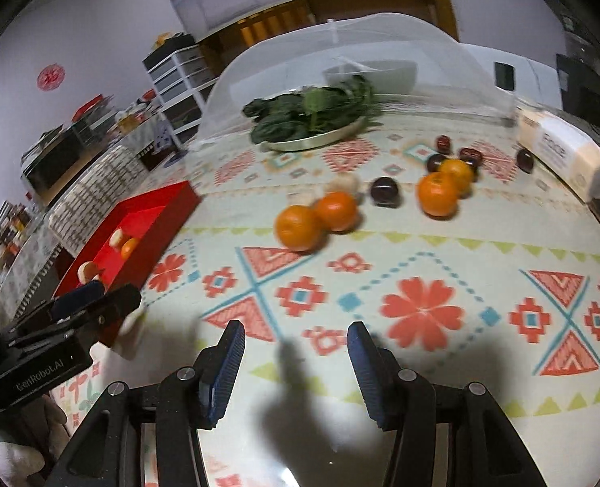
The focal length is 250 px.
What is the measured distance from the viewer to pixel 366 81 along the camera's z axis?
1.056ft

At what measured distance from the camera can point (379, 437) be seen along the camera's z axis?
0.094 m

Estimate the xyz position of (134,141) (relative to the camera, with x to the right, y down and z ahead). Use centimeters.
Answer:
(-103.1, -66.6, 120.7)

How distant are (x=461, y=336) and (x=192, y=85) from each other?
1.653 m

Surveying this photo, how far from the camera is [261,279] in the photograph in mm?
194

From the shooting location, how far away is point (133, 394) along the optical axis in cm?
5.7

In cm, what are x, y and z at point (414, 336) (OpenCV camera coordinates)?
(6.8, 5.4, 12.8)

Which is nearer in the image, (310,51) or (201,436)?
(201,436)

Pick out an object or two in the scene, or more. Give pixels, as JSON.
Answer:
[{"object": "tissue pack", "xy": [561, 153]}]

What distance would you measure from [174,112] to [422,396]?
71.14 inches

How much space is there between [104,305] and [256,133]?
0.945 feet

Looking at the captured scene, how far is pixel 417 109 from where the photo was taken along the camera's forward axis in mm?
334

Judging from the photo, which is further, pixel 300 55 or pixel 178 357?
pixel 300 55

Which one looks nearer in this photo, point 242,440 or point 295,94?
point 242,440

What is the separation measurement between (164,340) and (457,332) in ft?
0.727

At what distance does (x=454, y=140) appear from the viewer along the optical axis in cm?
26.1

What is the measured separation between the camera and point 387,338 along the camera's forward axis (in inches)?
5.21

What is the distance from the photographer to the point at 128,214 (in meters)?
0.410
